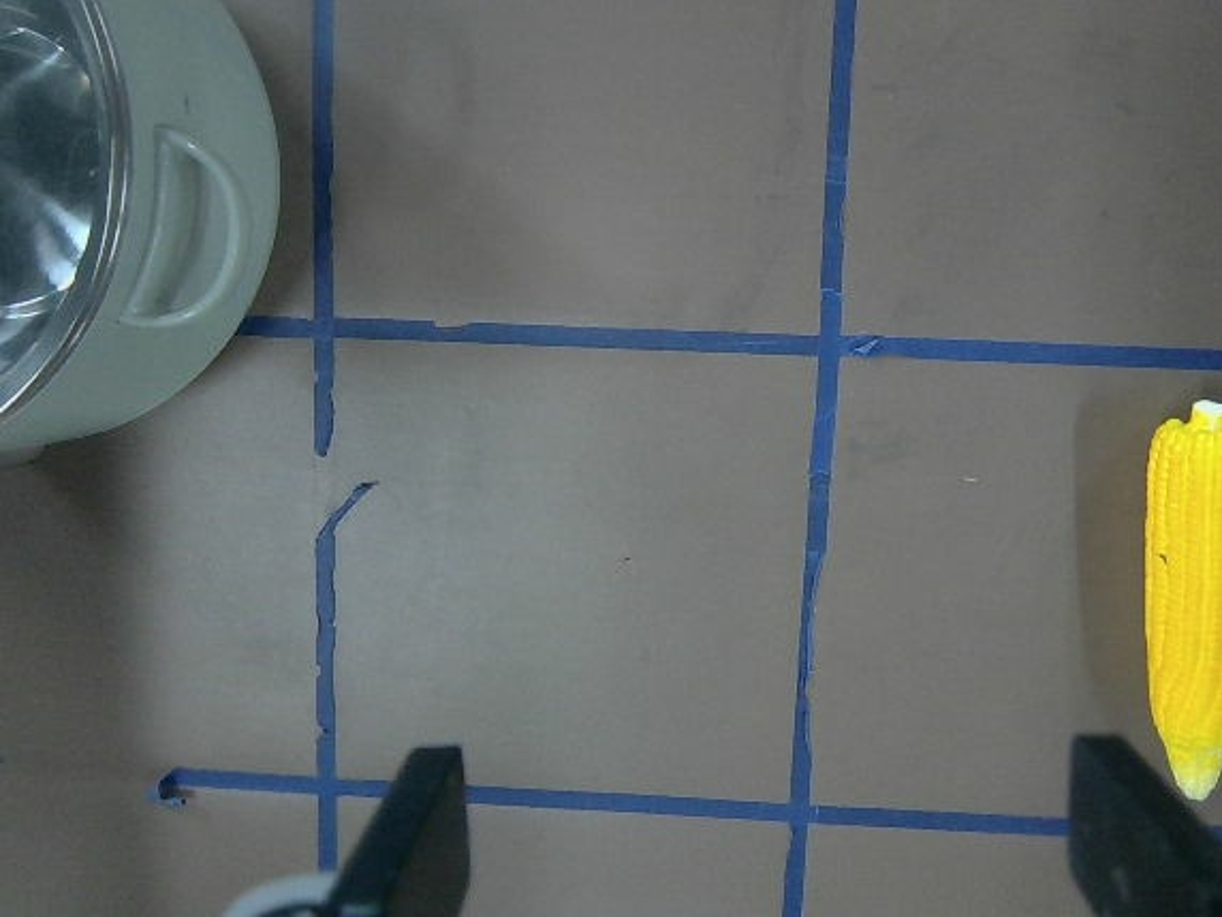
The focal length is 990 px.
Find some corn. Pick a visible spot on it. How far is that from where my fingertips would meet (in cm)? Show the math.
Where the fingertips would meet: pixel (761, 764), depth ≈ 16.0 cm
Corn: pixel (1208, 526), depth ≈ 42.9 cm
Forward = object depth − fingertip depth = 42.9 − 16.0 = 26.9 cm
Right of the fingertips ≈ 21.4 cm
Down from the fingertips ≈ -0.6 cm
Distance = √(forward² + right² + down²) = √(26.9² + 21.4² + (-0.6)²) = 34.4 cm
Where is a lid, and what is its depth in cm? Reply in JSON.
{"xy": [65, 137], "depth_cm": 42.3}
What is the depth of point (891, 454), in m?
0.476
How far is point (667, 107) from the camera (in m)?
0.457
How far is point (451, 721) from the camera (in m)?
0.504
